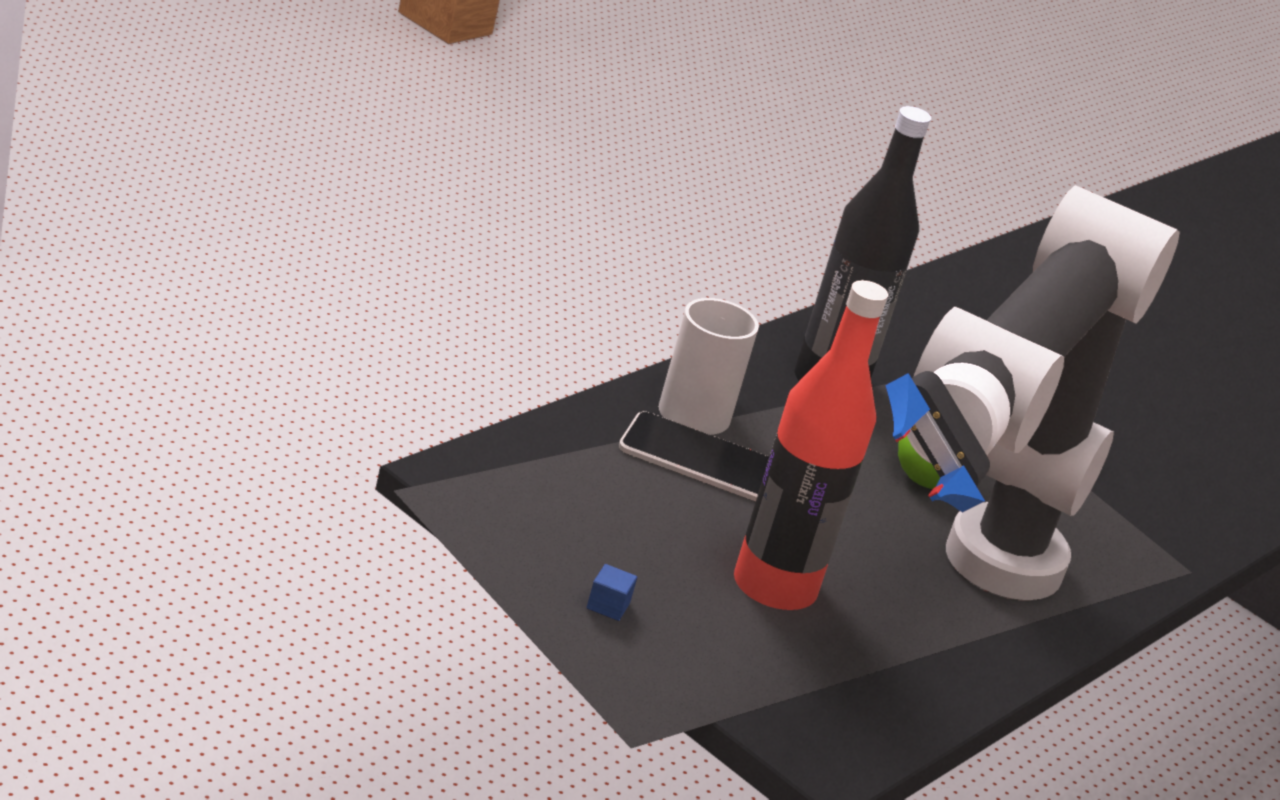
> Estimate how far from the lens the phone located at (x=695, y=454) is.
around 228 cm
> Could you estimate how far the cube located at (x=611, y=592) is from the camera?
around 203 cm
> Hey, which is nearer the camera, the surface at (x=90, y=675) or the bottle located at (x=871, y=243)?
the bottle located at (x=871, y=243)
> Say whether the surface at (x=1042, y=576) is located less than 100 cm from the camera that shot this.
no
